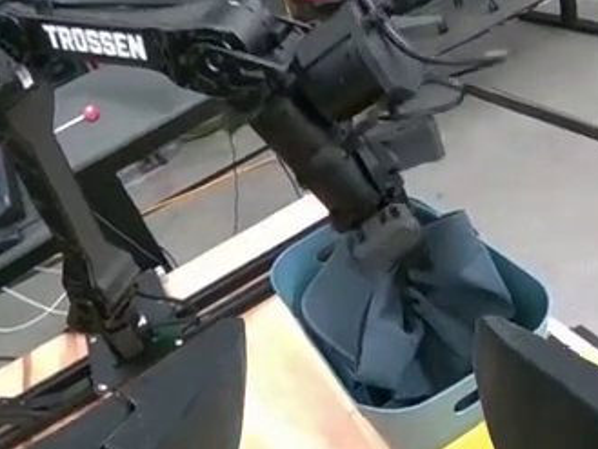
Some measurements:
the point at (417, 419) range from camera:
45 centimetres
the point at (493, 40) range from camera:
359 centimetres
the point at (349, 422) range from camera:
60 centimetres
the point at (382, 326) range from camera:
55 centimetres
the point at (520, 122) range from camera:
272 centimetres
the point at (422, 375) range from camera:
54 centimetres
